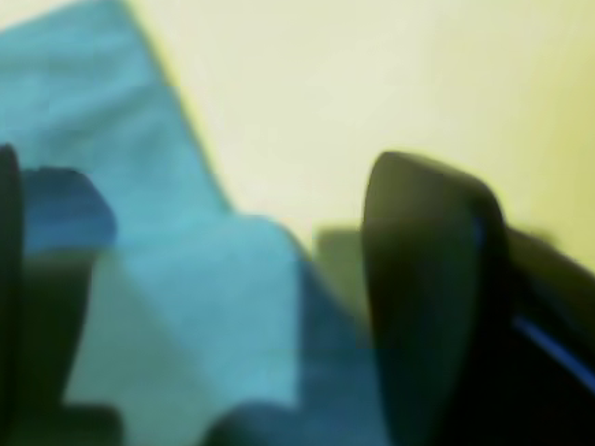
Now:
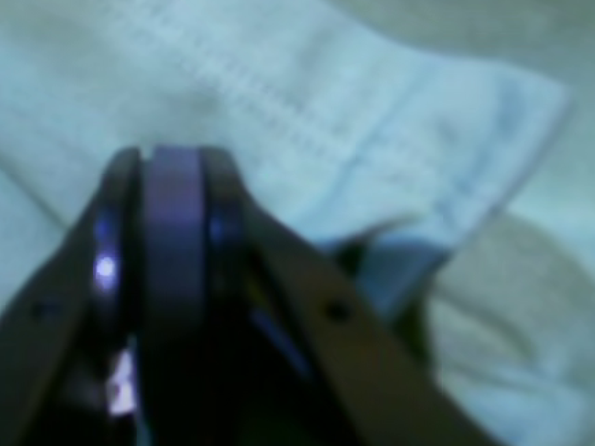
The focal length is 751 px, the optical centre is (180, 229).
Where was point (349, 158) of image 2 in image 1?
out of view
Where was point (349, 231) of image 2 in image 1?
out of view
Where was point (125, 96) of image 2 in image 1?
out of view
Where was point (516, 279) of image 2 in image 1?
out of view
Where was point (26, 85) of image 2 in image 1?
out of view
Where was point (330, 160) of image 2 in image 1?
out of view
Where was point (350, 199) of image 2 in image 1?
out of view
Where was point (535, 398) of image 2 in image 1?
out of view
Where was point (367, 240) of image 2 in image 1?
out of view
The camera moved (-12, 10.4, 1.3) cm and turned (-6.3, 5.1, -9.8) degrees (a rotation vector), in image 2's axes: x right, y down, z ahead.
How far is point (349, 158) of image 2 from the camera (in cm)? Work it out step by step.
In image 1: out of view, so can't triangulate
Depth by eye: about 12.2 cm
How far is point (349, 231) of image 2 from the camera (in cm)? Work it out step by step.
In image 1: out of view, so can't triangulate
Depth by eye: about 12.0 cm
